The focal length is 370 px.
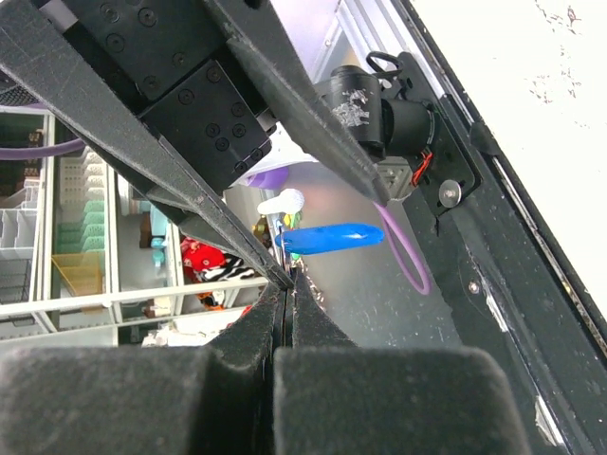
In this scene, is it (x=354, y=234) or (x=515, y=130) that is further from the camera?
(x=515, y=130)

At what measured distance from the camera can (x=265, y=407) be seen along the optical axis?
0.203 ft

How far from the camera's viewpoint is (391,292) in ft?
1.67

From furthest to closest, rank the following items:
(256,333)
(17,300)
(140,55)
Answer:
(17,300)
(140,55)
(256,333)

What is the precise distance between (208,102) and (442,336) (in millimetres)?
378

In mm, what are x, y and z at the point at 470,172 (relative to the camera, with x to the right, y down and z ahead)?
(165, -58, 371)

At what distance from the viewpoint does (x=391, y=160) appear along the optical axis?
1.553 ft

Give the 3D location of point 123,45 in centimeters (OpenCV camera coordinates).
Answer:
(-6.8, -6.8, 13.7)

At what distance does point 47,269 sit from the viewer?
1.79 m

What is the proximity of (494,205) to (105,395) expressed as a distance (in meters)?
0.38

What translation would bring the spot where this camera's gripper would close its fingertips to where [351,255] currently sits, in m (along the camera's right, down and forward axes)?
(0.078, 0.022, 0.447)

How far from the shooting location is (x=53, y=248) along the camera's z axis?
193.1 cm

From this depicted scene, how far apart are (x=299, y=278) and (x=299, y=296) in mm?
23

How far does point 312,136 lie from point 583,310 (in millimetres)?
284

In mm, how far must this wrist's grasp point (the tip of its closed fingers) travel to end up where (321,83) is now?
266

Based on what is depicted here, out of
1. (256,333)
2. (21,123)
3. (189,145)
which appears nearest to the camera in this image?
(256,333)

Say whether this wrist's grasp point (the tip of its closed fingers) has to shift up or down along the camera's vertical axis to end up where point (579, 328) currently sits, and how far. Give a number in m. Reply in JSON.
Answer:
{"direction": "down", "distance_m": 0.059}

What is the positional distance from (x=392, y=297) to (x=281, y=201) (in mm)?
315

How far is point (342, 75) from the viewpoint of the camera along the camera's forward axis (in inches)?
13.78

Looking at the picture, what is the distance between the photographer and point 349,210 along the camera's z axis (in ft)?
1.94

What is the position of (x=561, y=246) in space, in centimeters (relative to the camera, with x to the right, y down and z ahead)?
(20.9, 1.4, 30.1)

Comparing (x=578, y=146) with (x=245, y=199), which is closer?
(x=578, y=146)

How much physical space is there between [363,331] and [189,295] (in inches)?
72.18

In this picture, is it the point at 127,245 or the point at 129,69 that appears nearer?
the point at 129,69

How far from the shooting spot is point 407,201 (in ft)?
1.53

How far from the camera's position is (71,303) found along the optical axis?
171.9cm

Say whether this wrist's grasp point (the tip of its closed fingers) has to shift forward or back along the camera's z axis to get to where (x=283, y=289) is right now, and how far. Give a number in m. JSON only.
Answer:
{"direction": "back", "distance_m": 0.027}
